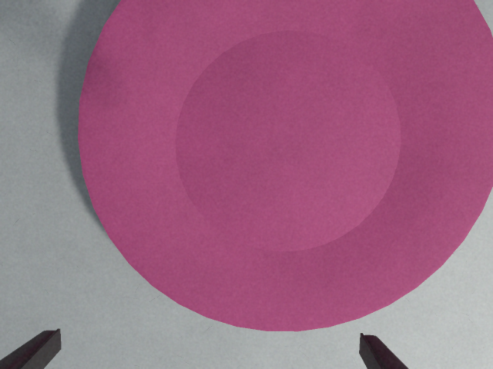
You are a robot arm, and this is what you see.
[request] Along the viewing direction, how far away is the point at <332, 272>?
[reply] Approx. 25.4 centimetres.
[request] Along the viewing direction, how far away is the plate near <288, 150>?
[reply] Approx. 23.3 centimetres.
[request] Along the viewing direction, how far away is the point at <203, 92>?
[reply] Approx. 22.2 centimetres.
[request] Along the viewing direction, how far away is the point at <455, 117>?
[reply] Approx. 21.7 centimetres.
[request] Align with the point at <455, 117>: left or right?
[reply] Right.
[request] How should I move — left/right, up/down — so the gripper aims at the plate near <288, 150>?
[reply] Right by 3.9 centimetres / up by 5.5 centimetres.
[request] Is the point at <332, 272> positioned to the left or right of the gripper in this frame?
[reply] Right.
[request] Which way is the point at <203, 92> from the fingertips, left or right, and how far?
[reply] Left by 1.5 centimetres.
